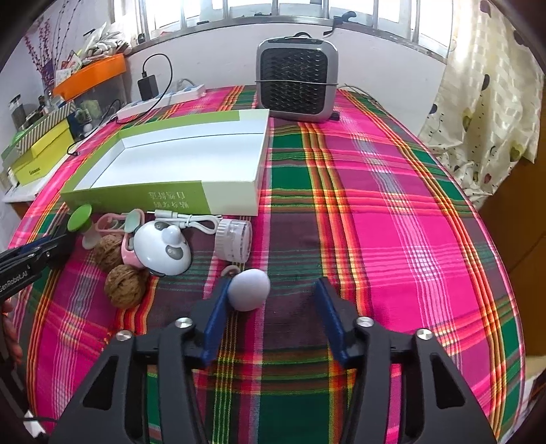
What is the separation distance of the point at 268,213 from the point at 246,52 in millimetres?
555

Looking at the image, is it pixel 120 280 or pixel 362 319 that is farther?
pixel 120 280

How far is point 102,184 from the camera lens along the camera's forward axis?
20.3 cm

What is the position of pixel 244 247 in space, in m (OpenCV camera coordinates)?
(-0.016, 0.011, 0.130)

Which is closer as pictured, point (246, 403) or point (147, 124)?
point (246, 403)

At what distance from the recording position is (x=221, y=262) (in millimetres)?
138

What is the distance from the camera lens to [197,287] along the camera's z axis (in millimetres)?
126

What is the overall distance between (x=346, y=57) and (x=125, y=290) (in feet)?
2.172

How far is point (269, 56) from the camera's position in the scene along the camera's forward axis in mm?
213

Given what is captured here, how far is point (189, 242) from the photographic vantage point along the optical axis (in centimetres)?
14.8

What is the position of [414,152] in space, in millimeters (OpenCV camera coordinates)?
(212, -113, 242)

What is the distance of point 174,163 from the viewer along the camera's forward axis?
0.217 meters

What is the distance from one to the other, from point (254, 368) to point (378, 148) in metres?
0.278

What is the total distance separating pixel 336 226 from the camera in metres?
0.156

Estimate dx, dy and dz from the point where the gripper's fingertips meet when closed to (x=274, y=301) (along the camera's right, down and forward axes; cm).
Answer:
(0.1, 0.6, -0.9)

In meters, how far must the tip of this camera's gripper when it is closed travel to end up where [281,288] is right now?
0.006

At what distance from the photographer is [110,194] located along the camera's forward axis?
147 millimetres

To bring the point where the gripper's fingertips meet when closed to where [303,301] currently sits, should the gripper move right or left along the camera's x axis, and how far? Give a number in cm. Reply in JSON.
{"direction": "right", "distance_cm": 1.8}

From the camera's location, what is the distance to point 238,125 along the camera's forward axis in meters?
0.240

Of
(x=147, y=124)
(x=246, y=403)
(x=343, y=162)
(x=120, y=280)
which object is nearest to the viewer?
(x=246, y=403)

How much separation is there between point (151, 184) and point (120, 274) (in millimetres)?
70

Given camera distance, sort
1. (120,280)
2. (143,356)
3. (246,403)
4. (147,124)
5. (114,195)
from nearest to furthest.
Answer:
(143,356) < (246,403) < (120,280) < (114,195) < (147,124)

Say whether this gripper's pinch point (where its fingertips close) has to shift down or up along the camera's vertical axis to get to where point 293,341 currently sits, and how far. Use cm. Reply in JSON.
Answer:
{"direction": "down", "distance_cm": 2.5}

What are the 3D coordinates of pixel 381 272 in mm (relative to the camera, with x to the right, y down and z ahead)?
(76, 30, 128)

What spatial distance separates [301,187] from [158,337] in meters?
0.159

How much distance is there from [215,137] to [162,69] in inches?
20.46

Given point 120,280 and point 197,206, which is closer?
point 120,280
